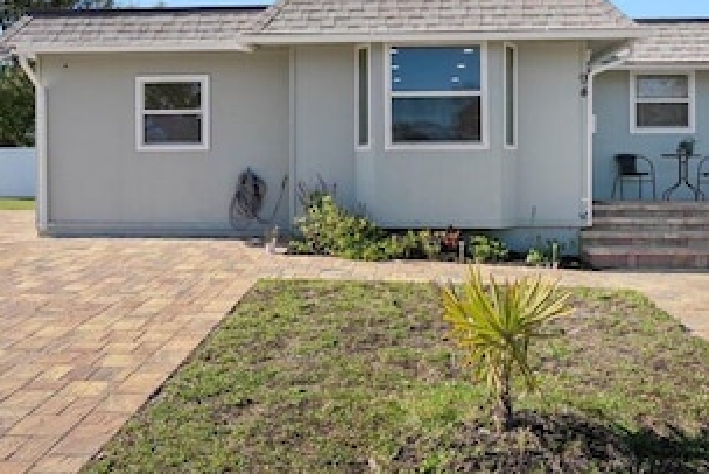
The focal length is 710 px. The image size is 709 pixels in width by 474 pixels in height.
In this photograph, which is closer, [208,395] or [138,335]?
[208,395]

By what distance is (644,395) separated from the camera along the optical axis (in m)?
4.30

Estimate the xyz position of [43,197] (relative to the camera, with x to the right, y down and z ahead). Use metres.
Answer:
(-5.04, -0.67, 11.68)

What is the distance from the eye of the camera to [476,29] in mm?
9311

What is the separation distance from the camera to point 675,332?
5.81 m

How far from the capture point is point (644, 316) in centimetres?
638

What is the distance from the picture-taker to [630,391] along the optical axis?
4.38 m

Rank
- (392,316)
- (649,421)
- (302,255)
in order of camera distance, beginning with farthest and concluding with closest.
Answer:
(302,255) > (392,316) > (649,421)

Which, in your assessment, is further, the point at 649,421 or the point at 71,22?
the point at 71,22

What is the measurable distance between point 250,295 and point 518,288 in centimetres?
415

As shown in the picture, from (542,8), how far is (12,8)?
2528cm

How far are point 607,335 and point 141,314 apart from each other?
4.00 m

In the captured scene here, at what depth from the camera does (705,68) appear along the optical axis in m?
12.4

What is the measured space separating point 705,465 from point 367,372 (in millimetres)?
2099

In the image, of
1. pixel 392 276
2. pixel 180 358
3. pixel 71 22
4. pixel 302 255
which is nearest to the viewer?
pixel 180 358

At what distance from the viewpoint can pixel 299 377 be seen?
186 inches

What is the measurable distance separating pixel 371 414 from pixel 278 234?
725 centimetres

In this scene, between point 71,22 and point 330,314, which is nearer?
point 330,314

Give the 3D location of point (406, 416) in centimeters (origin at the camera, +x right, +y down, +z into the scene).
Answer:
(28, 95, 392)

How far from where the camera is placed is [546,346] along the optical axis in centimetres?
547

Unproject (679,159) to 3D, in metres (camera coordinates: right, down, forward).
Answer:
(5.91, -1.41, 12.76)

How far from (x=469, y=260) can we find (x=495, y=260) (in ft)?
1.29

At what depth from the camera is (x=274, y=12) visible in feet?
33.7
